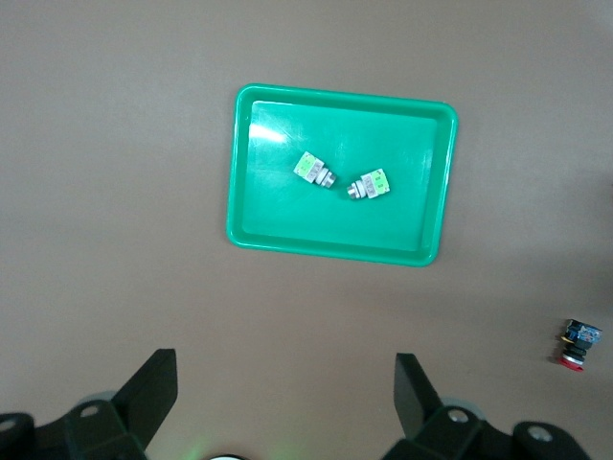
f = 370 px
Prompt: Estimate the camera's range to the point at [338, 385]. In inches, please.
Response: 26

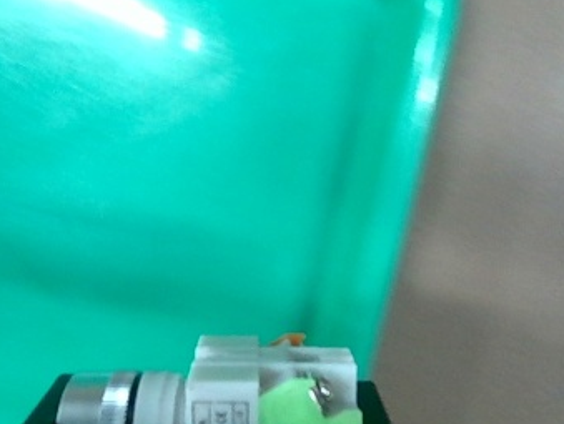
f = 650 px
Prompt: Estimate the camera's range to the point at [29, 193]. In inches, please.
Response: 10

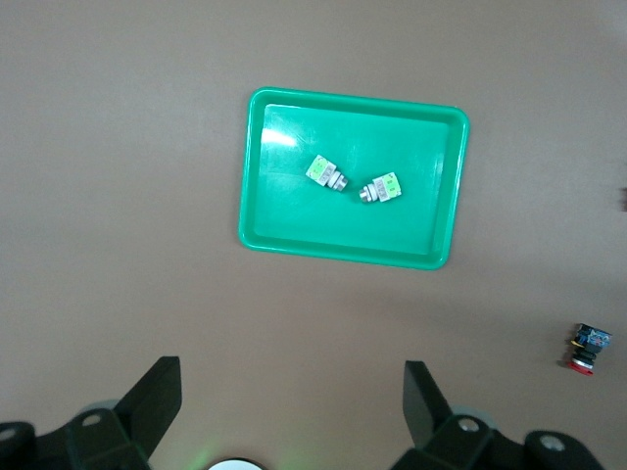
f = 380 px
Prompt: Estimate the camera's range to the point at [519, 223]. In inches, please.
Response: 24

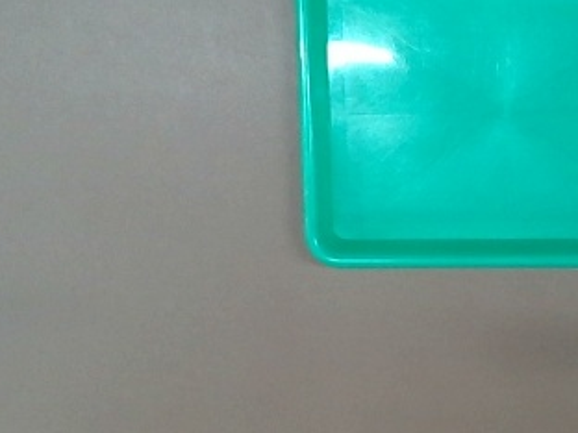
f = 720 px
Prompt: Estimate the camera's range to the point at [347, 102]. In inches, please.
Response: 24

